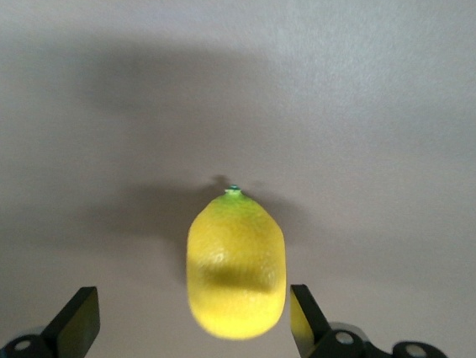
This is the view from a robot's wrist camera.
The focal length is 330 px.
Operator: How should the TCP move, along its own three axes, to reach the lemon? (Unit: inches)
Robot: 0.8 inches to the right; 0.9 inches up; 0.0 inches forward
